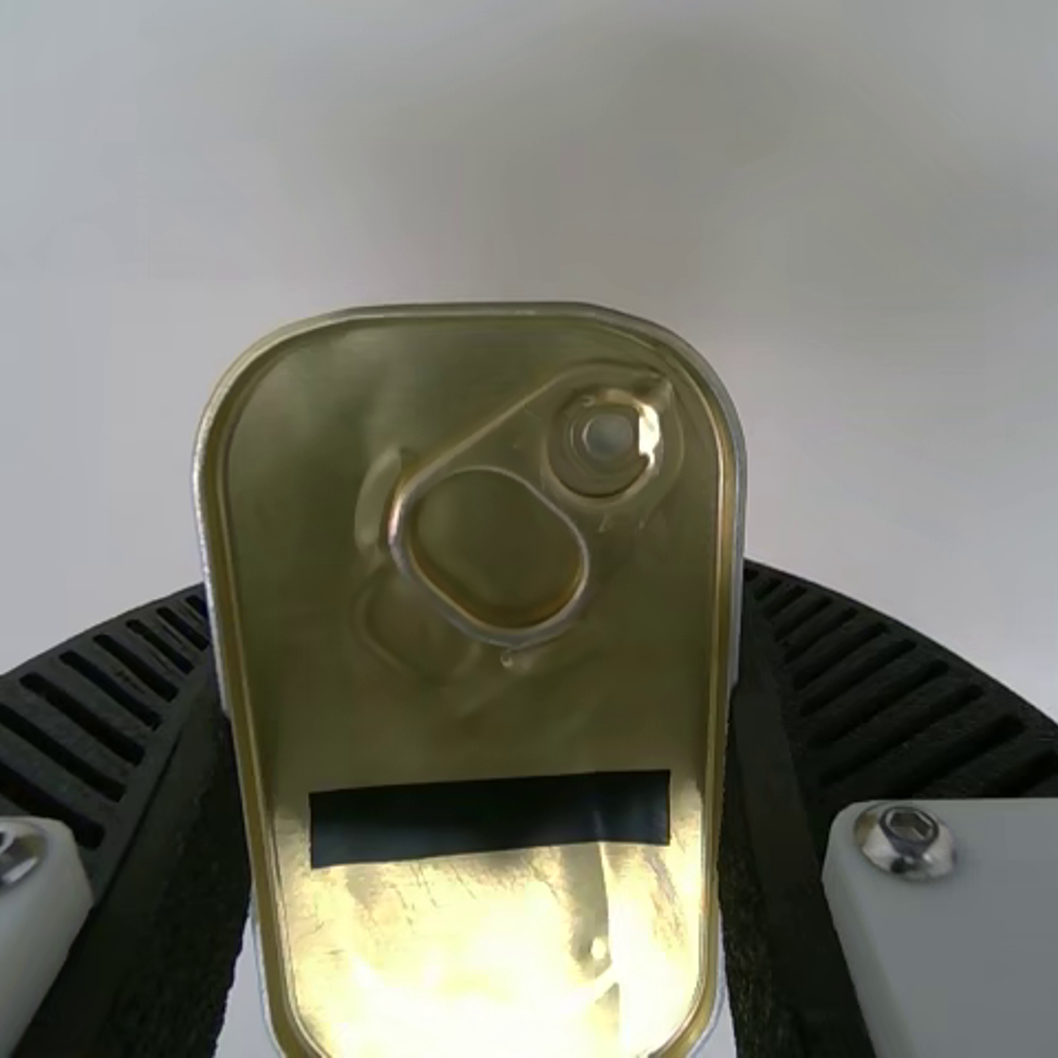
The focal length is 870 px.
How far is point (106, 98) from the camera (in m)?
0.23
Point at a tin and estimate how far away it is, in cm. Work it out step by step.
Location: (483, 686)
Endpoints: (219, 681), (735, 681)
Size in the image = 735 - 219 = 516 px
True size ≈ 5.3 cm
Distance from the camera = focal length * true size / size in the image = 870 * 5.3 / 516 = 8.9 cm
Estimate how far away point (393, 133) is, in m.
0.22
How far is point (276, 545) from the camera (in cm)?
8.5
